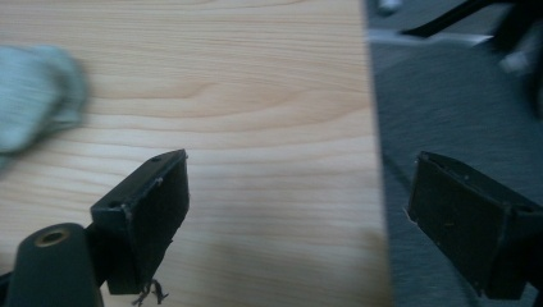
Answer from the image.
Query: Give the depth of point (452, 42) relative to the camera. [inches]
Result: It's about 43.2 in away.
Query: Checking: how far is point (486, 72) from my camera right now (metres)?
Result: 1.010 m from the camera.
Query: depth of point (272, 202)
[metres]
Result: 0.122 m.
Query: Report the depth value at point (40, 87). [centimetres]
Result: Point (40, 87) sits about 13.1 cm away.
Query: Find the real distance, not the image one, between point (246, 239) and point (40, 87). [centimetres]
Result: ~12.1 cm
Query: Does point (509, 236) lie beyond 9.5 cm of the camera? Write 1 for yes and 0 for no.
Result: 0
